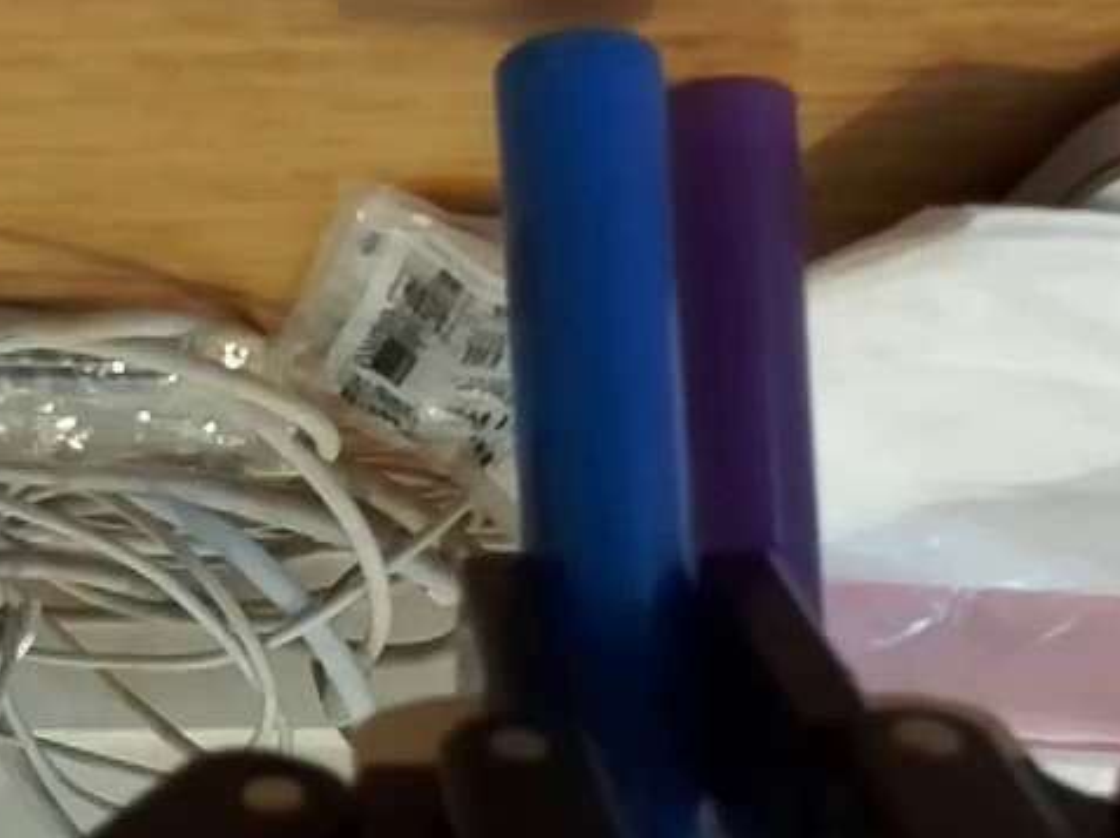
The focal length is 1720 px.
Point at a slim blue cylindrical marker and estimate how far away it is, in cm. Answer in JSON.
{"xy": [588, 233], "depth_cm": 17.2}
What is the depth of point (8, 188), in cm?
23.5
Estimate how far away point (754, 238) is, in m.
0.20
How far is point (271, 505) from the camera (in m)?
0.32
